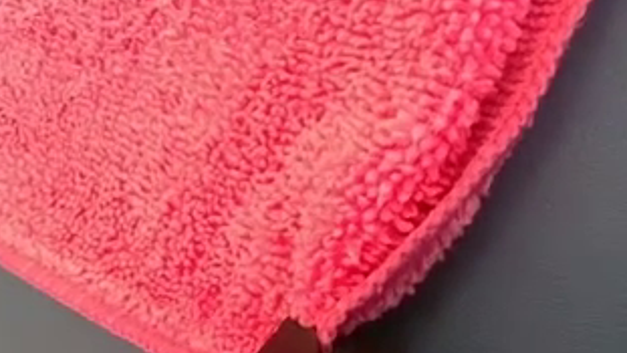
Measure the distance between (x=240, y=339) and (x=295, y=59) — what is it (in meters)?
0.052

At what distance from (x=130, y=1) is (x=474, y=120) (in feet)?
0.279

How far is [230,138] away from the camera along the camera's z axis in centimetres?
12.8

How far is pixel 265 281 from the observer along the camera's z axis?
11.6 cm

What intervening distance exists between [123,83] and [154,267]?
0.144ft

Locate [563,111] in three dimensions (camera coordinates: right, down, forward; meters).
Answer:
(0.036, -0.009, 0.100)

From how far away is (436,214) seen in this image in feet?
0.333

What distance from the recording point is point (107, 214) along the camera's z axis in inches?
5.45

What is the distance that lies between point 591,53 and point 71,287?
0.105 meters

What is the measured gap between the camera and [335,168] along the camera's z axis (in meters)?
0.112

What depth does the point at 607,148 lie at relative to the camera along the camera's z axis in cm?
9.6

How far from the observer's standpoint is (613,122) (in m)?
0.096

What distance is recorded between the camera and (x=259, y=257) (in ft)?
0.386

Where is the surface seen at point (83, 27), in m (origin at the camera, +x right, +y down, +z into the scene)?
(-0.054, -0.035, 0.154)

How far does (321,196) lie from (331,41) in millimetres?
29

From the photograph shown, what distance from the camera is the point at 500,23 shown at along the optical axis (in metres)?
0.104

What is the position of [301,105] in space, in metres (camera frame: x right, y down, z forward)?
(-0.003, -0.013, 0.121)

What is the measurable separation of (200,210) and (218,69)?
29mm
